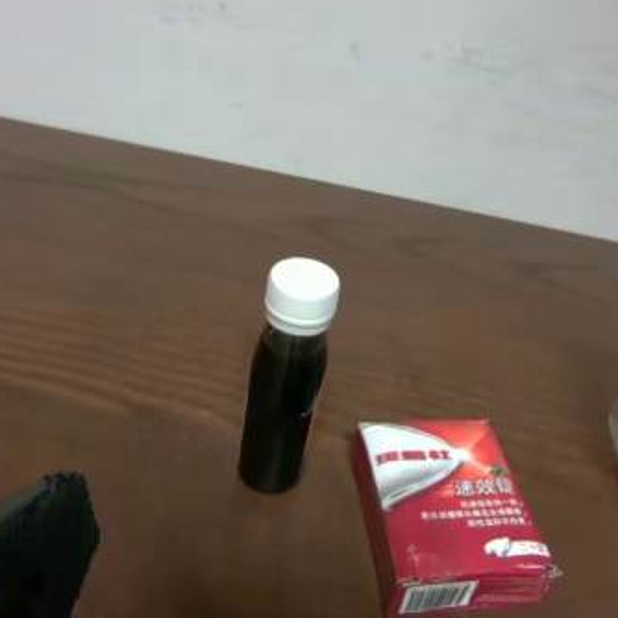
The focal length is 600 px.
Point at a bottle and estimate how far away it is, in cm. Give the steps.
Pixel: (289, 367)
Opposite edges: (253, 369), (320, 382)
Span in pixels = √((320 − 253)² + (382 − 369)²) = 68 px
Actual span ≈ 2.9 cm
Depth = focal length × actual span / span in pixels = 600 × 2.9 / 68 = 25.6 cm
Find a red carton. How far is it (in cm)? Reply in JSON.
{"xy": [461, 554], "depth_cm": 24.4}
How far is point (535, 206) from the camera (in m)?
0.60
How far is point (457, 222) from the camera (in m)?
0.58
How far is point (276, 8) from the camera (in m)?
0.51
